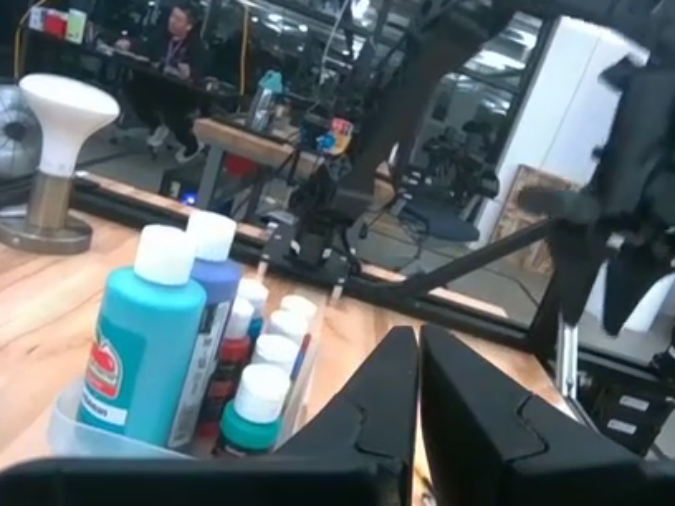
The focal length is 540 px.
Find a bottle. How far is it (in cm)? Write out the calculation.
Pixel: (153, 301)
Edges: (120, 433), (172, 228)
Span in pixels = sqrt((172 - 120)**2 + (433 - 228)**2) = 211 px
True span ~ 11.1 cm
Distance from the camera = focal length * true span / span in pixels = 540 * 11.1 / 211 = 28.4 cm
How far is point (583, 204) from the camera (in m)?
0.375
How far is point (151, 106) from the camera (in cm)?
358.3
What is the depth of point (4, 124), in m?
2.771
